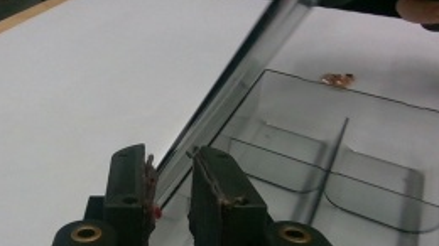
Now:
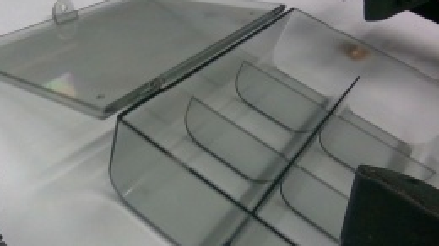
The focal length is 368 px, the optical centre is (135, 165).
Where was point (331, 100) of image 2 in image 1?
[328, 146]
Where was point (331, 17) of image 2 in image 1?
[307, 46]
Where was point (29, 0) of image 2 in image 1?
[19, 122]
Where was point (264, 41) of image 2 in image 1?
[245, 111]
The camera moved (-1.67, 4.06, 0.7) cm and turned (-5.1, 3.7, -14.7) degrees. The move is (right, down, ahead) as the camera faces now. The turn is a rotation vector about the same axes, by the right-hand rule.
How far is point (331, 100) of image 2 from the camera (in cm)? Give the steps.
In image 1: (328, 146)
Lens distortion: small
Without the rotation = (328, 146) rotated by (5.1, -3.7, 14.7) degrees = (302, 160)
Parallax in y = 160 - 100 = 60 px
Pixels from centre = 160 - 165 = -5 px
Depth = (focal length * move down - pixels from centre * move ahead) / parallax = (368 * 4.06 - (-5) * 0.7) / 60 = (1494.08 - (-3.5)) / 60 = 1497.58 / 60 = 25.0 cm
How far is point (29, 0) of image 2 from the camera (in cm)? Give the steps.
In image 1: (19, 122)
Lens distortion: small
Without the rotation = (19, 122) rotated by (5.1, -3.7, 14.7) degrees = (10, 55)
Parallax in y = 55 - 0 = 55 px
Pixels from centre = 55 - 165 = -110 px
Depth = (focal length * move down - pixels from centre * move ahead) / parallax = (368 * 4.06 - (-110) * 0.7) / 55 = (1494.08 - (-77)) / 55 = 1571.08 / 55 = 28.6 cm
